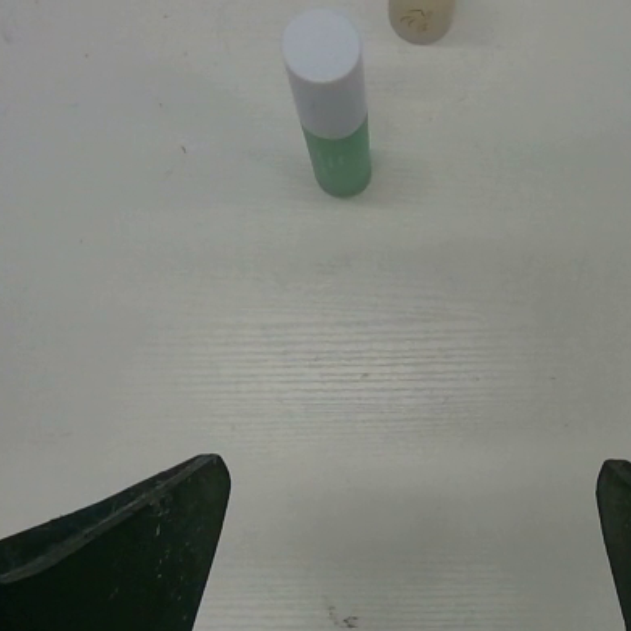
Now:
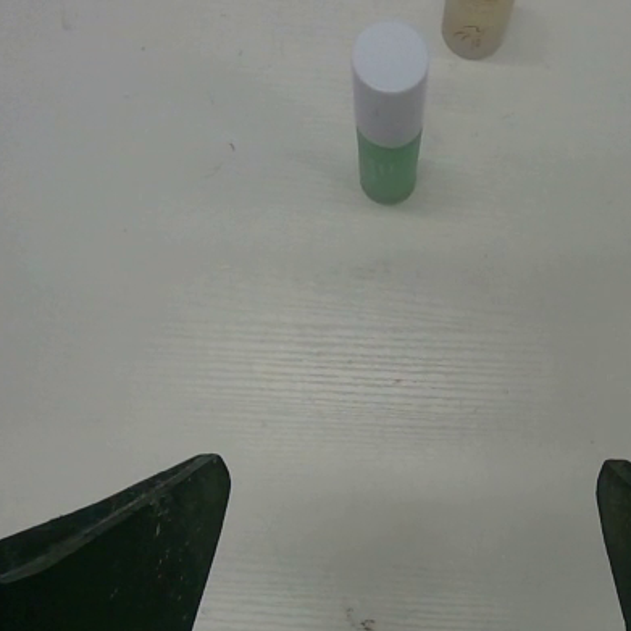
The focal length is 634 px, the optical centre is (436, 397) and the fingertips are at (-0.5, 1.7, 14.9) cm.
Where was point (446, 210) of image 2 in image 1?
[404, 199]
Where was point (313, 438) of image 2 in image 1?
[284, 438]
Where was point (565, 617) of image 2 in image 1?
[552, 605]
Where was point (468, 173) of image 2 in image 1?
[424, 160]
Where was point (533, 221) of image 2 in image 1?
[493, 205]
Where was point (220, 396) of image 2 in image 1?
[188, 401]
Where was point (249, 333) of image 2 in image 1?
[213, 336]
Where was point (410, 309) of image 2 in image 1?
[374, 301]
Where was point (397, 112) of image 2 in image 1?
[335, 102]
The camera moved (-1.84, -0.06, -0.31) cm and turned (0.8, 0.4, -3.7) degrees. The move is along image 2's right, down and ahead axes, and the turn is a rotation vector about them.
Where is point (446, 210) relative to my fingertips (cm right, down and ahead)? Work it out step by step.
Match in image 1: (404, 199)
Lens distortion: small
With the camera's turn undone = (404, 199) rotated by (-0.8, -0.4, 3.7) degrees = (412, 207)
Parallax in x = 412 - 446 = -34 px
Pixels from centre = 412 - 436 = -24 px
Depth = (focal length * move right - pixels from centre * move ahead) / parallax = (634 * (-1.84) - (-24) * (-0.31)) / (-34) = (-1166.56 - 7.44) / (-34) = -1174 / (-34) = 34.5 cm
Right of the camera = (x - centre x) * depth / focal length = (446 - 436) * 34.5 / 634 = 0.5 cm
Down from the camera = (y - centre y) * depth / focal length = (210 - 397) * 34.5 / 634 = -10.2 cm
Offset = (right, down, depth) - fingertips = (0.5, -10.2, 34.5) - (-0.5, 1.7, 14.9) = (1.0, -11.9, 19.6) cm
Between the fingers? no
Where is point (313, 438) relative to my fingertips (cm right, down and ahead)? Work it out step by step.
Match in image 1: (284, 438)
Lens distortion: small
With the camera's turn undone = (284, 438) rotated by (-0.8, -0.4, 3.7) degrees = (277, 437)
Parallax in x = 277 - 313 = -36 px
Pixels from centre = 277 - 436 = -159 px
Depth = (focal length * move right - pixels from centre * move ahead) / parallax = (634 * (-1.84) - (-159) * (-0.31)) / (-36) = (-1166.56 - 49.29) / (-36) = -1215.85 / (-36) = 33.8 cm
Right of the camera = (x - centre x) * depth / focal length = (313 - 436) * 33.8 / 634 = -6.6 cm
Down from the camera = (y - centre y) * depth / focal length = (438 - 397) * 33.8 / 634 = 2.2 cm
Offset = (right, down, depth) - fingertips = (-6.6, 2.2, 33.8) - (-0.5, 1.7, 14.9) = (-6.1, 0.5, 18.9) cm
Between the fingers? no
